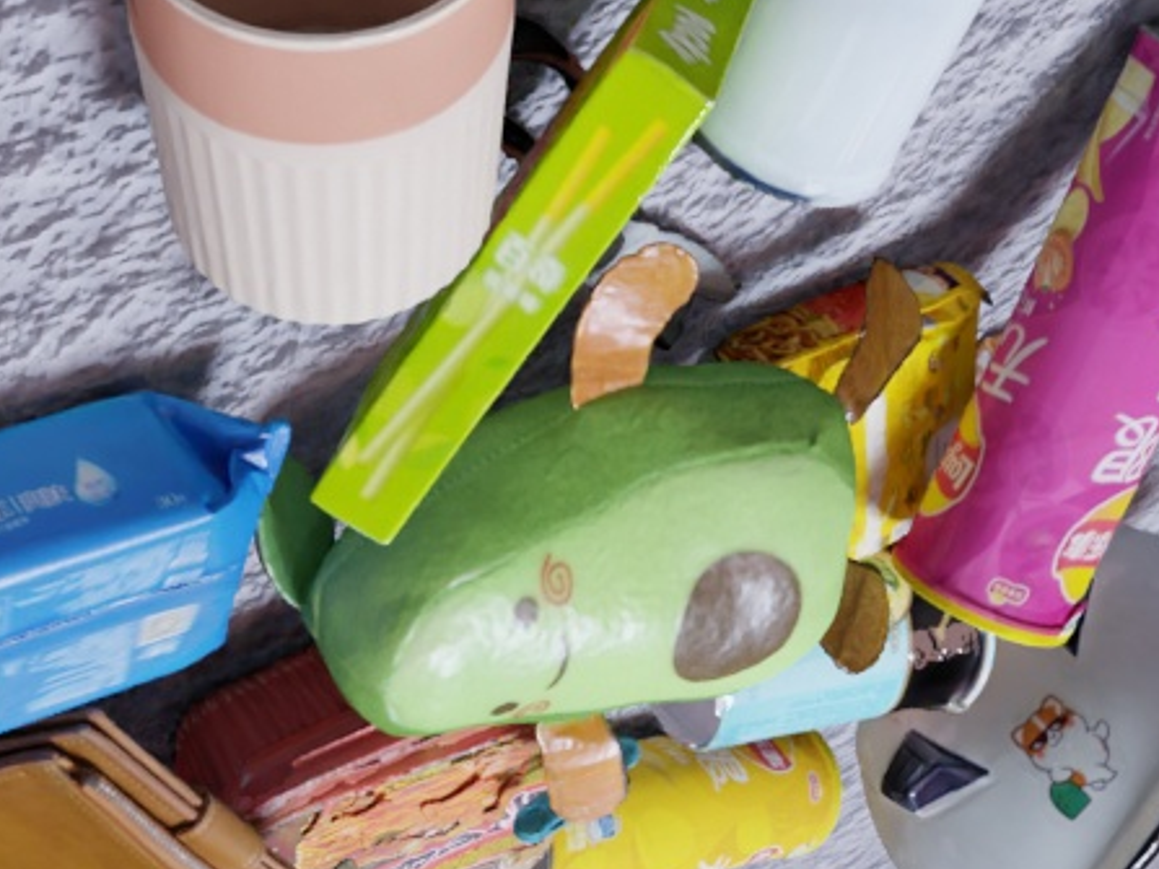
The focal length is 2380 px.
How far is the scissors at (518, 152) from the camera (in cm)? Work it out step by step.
Edge pixels: (513, 26), (718, 312)
True span across the view ≈ 10.4 cm
Apparent span = √((718 - 513)² + (312 - 26)²) = 352 px
Depth = focal length · true span / apparent span = 2380 · 10.4 / 352 = 70.3 cm
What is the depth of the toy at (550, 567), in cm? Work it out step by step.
Edge pixels: (336, 693), (923, 307)
True span across the view ≈ 22.5 cm
Apparent span = √((923 - 336)² + (693 - 307)²) = 703 px
Depth = focal length · true span / apparent span = 2380 · 22.5 / 703 = 76.2 cm
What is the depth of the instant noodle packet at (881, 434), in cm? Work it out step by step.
Edge pixels: (741, 326), (892, 544)
True span across the view ≈ 9.8 cm
Apparent span = √((892 - 741)² + (544 - 326)²) = 265 px
Depth = focal length · true span / apparent span = 2380 · 9.8 / 265 = 88.0 cm
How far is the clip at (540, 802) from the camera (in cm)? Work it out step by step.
Edge pixels: (512, 830), (640, 752)
True span across the view ≈ 5.5 cm
Apparent span = √((640 - 512)² + (830 - 752)²) = 150 px
Depth = focal length · true span / apparent span = 2380 · 5.5 / 150 = 87.3 cm
